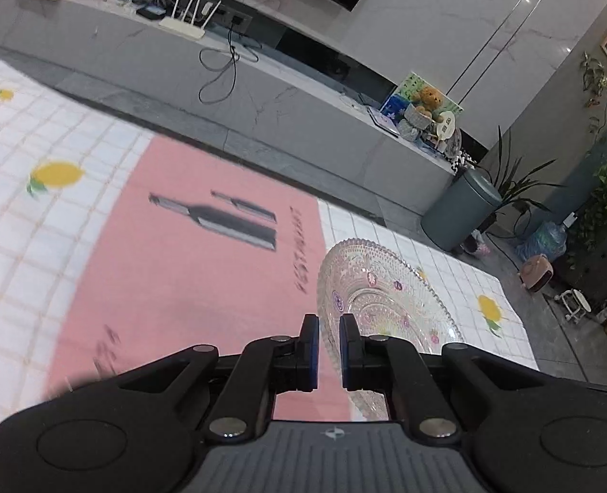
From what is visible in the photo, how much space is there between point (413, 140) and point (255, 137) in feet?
2.51

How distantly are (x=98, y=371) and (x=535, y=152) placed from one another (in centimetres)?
238.3

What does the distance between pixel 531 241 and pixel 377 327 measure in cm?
256.6

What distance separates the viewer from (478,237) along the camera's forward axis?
1761 millimetres

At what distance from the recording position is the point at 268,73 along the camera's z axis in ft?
4.27

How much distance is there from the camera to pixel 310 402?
1.070 feet

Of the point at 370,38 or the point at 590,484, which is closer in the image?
the point at 590,484

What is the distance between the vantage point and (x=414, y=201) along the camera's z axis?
1.77 meters

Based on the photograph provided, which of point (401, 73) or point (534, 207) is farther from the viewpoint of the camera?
point (534, 207)

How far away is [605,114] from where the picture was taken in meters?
1.63

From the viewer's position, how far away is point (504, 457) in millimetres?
45

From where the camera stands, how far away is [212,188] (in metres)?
0.47

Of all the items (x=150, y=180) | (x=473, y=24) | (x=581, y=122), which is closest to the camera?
(x=150, y=180)

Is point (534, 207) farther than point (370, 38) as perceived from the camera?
Yes

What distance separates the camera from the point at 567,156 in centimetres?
186.3

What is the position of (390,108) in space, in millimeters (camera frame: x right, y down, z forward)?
(430, -695, 1662)

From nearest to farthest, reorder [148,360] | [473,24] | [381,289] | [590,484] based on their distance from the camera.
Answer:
[590,484] < [381,289] < [148,360] < [473,24]

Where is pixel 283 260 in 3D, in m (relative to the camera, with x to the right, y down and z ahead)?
(-0.026, 0.018, 0.450)

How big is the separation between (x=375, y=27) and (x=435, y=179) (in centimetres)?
80.6

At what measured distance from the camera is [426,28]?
138.4 centimetres

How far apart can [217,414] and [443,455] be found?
0.144 ft

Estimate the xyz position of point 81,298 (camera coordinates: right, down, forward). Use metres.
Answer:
(-0.201, 0.047, 0.274)

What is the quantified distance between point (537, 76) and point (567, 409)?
2.16 metres
